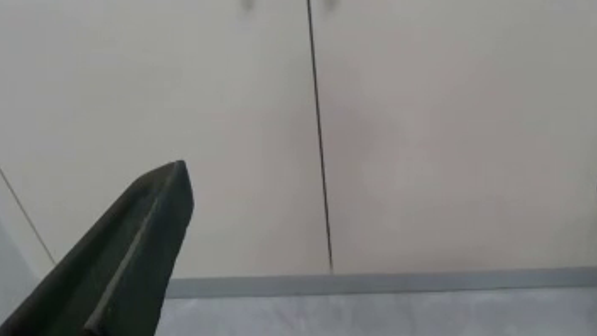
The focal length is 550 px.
How far does the camera sit from pixel <508, 220>? No need to be exact.
75 cm
I'd like the distance from the camera to the cupboard doors located at <301, 61>. No need to be exact.
61 cm
I want to know how far pixel <484, 58> is from the camera. No need to be exact.
59 cm
Is it pixel <48, 213> or pixel <557, 102> that's farther from the camera?
pixel <48, 213>
I'd like to know how much farther pixel <349, 218> is than pixel <22, 37> from where the camera is. No need to be exact.
16 cm
Taking 100 cm as the threshold, is pixel <413, 71> beyond it from the camera? Answer yes or no.
no
